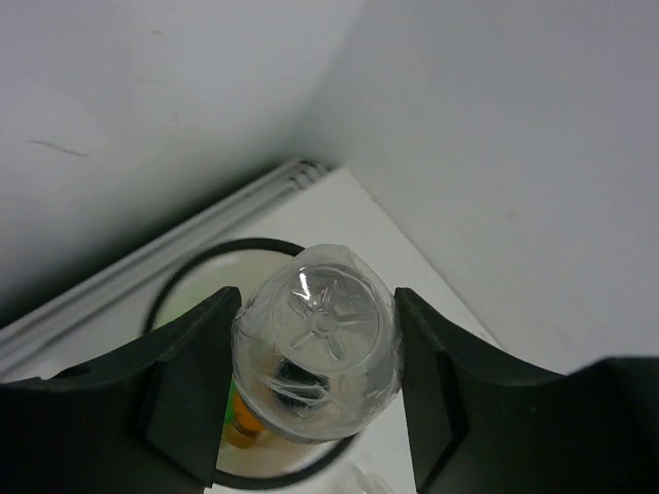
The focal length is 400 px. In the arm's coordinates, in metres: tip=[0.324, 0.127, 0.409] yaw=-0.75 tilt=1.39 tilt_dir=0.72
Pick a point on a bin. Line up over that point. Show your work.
Bin: pixel (206, 252)
Going straight down, the gripper lands at: (316, 296)
Offset right in the picture ≈ -0.019 m
Offset up in the picture ≈ 0.100 m
Picture right, in the arm's axes = (cos(yaw), sin(yaw)) = (cos(-0.75), sin(-0.75)) = (0.732, -0.682)
Picture up, in the arm's axes = (-sin(yaw), cos(yaw)) = (0.682, 0.732)
Move = offset right * picture right + offset up * picture up = -0.019 * (0.732, -0.682) + 0.100 * (0.682, 0.732) = (0.054, 0.086) m
Goal = tip + move = (0.324, 0.127) + (0.054, 0.086) = (0.378, 0.213) m
Distance to move = sqrt(0.054^2 + 0.086^2) = 0.102 m
Lined up before moving (within 0.02 m)? 0.102 >= 0.02, so no
